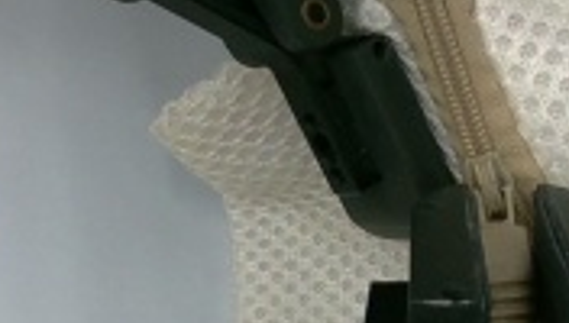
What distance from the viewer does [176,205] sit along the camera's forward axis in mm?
170

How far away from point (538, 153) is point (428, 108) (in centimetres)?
1.9

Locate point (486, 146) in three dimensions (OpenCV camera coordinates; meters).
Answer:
(0.030, -0.002, 0.102)

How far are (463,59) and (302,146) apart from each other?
0.192ft

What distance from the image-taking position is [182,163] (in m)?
0.172

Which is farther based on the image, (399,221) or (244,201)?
(244,201)

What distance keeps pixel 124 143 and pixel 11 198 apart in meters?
0.029

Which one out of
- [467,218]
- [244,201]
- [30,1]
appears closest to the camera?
[467,218]

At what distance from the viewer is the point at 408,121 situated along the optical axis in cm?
10.9

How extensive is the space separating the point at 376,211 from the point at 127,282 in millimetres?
68

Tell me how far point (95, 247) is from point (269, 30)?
7.4 cm

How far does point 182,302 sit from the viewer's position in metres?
0.163

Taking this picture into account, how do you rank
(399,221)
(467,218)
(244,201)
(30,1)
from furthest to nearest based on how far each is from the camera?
(30,1) → (244,201) → (399,221) → (467,218)

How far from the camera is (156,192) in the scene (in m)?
0.172

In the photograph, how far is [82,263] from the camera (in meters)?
0.171

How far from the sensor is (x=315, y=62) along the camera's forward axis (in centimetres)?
12.9

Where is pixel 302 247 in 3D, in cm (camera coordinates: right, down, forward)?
(0.4, 1.9, 15.8)

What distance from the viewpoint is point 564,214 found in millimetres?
85

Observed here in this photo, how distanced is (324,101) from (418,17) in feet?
0.106

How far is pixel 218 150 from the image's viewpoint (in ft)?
0.526

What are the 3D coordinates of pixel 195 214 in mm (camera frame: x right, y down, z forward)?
(-19, 12, 168)

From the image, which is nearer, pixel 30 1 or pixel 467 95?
pixel 467 95

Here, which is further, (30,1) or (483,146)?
(30,1)
